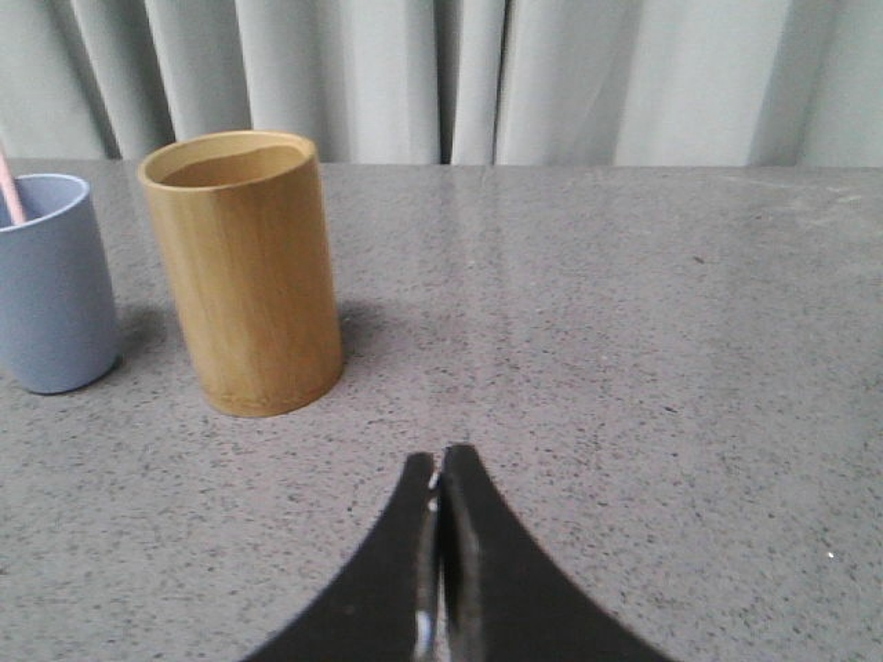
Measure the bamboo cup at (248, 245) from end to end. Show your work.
Real size ≈ 14.7 cm
Opposite edges: (219, 133), (291, 409)
Apparent size = √((291 - 219)² + (409 - 133)²) = 285 px
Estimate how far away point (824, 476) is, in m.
0.31
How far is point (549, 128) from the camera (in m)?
0.65
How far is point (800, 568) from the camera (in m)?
0.27
